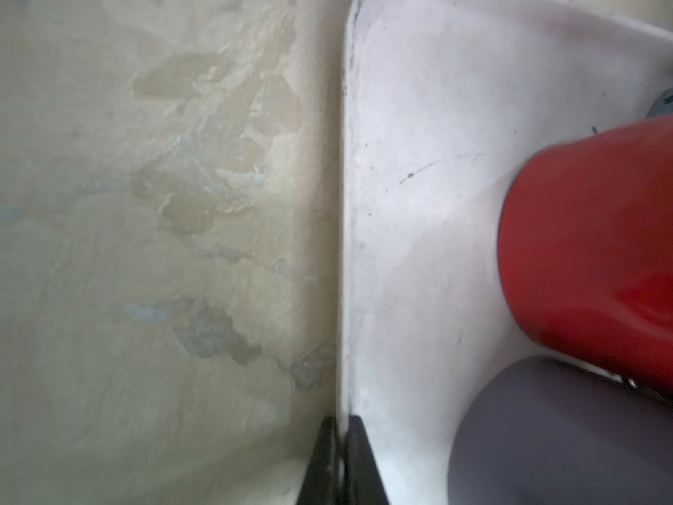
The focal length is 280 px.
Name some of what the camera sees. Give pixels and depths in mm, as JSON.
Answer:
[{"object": "glossy red ceramic mug", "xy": [632, 240], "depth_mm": 76}, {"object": "white plastic tray", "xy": [414, 219], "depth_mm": 104}]

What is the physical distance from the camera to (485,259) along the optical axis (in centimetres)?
11.3

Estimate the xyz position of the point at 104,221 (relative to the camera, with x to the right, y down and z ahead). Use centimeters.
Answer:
(-6.7, -0.8, 8.3)

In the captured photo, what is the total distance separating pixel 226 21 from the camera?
8.9cm

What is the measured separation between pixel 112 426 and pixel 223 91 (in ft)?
0.329

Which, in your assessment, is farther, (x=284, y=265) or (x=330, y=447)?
(x=284, y=265)

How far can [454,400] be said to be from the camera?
112 mm

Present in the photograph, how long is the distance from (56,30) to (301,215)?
0.082m

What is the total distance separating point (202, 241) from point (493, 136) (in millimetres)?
115

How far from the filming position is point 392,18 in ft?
0.321

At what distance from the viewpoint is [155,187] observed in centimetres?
8.6

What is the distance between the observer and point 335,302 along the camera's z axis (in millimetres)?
101

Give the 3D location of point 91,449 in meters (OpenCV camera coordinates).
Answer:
(-0.071, 0.053, 0.085)

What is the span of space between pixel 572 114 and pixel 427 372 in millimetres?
123

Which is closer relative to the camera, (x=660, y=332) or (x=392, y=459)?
(x=660, y=332)

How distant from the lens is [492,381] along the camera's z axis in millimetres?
115

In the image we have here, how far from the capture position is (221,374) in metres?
0.093
